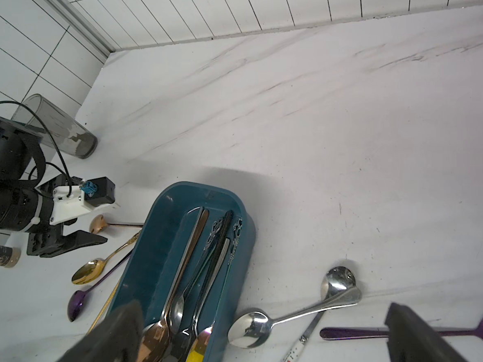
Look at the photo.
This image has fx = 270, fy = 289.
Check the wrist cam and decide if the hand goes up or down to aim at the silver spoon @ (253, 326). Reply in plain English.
The answer is down.

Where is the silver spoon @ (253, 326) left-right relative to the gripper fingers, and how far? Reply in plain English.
0.5 inches to the left.

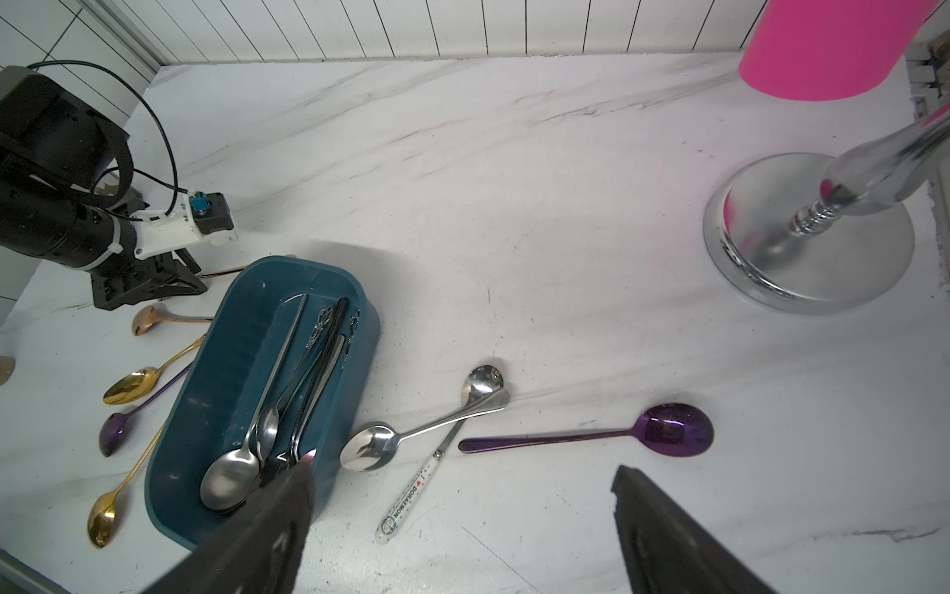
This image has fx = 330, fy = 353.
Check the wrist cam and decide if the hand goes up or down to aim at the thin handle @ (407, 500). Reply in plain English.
The answer is down.

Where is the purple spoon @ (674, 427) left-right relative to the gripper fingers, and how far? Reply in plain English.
6.6 inches to the right.

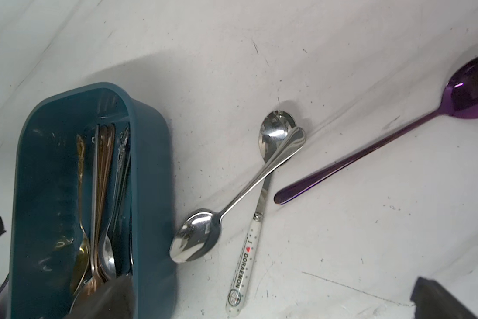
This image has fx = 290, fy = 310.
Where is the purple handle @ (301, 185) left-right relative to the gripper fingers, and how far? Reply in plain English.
1.0 inches to the right.

